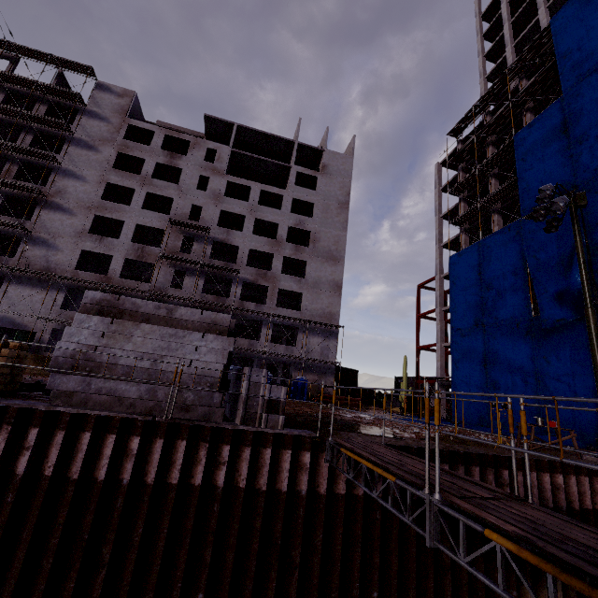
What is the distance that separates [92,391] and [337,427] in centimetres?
726

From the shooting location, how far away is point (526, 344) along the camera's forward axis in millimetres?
21016

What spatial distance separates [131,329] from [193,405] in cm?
261

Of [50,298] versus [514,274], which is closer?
[514,274]

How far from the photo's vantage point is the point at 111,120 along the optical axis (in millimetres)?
33969

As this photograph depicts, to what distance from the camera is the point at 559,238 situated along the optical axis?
19953 millimetres

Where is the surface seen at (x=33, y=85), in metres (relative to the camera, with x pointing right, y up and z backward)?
(-28.30, 22.73, -31.83)

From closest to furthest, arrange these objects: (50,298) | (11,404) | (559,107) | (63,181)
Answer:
1. (11,404)
2. (559,107)
3. (50,298)
4. (63,181)

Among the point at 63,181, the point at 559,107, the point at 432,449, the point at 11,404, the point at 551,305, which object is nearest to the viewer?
the point at 11,404

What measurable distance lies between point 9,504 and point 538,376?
25685 mm

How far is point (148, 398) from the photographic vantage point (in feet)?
24.7

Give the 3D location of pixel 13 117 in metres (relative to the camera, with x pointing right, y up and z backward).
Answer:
(-29.74, 18.94, -31.16)

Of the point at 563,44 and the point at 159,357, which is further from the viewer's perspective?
the point at 563,44

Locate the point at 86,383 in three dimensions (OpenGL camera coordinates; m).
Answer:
(-5.17, -2.06, -7.27)

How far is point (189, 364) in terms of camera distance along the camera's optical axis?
7.97 meters

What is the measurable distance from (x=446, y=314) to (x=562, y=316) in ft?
66.0

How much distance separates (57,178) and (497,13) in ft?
202

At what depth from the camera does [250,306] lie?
32.3m

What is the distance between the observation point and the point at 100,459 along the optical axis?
21.3 ft

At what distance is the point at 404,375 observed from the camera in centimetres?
3347

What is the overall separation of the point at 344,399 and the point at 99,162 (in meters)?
36.0

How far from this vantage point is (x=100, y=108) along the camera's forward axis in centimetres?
3400

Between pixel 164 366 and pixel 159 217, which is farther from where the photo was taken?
pixel 159 217
